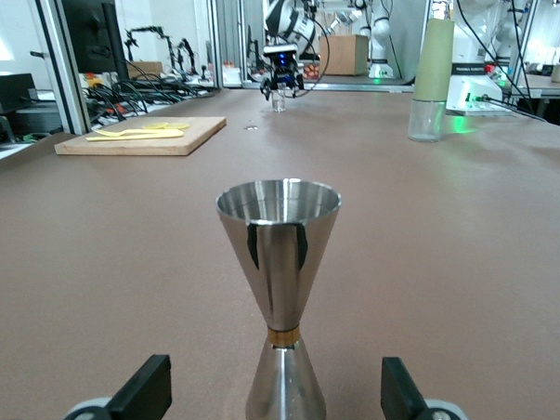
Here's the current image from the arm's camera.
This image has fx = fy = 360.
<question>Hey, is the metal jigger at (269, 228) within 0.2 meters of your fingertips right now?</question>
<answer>yes</answer>
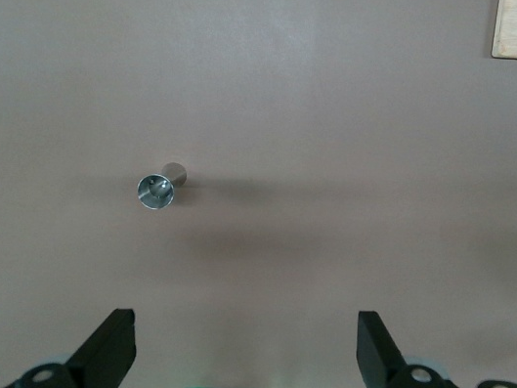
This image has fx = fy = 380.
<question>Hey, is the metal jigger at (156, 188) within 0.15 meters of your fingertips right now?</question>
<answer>no</answer>
